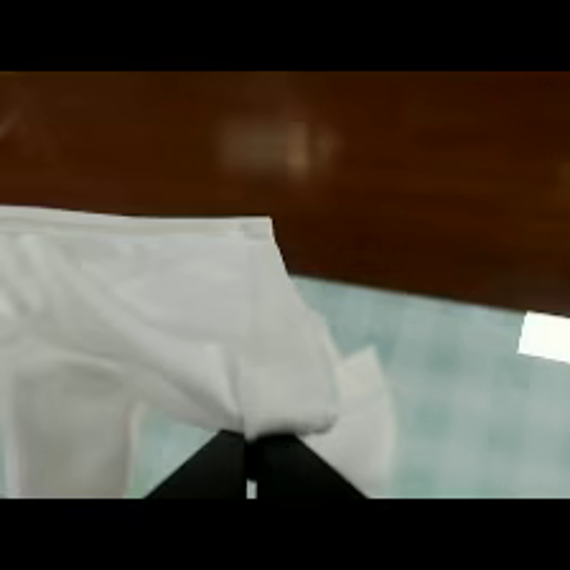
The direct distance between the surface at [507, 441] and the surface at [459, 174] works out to 246 mm.
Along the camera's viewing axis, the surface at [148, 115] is 610 mm out.
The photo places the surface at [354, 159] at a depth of 565 mm.
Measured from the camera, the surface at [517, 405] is 493 mm away.
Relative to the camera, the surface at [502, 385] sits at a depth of 501 mm.
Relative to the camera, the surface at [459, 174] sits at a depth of 548 mm.
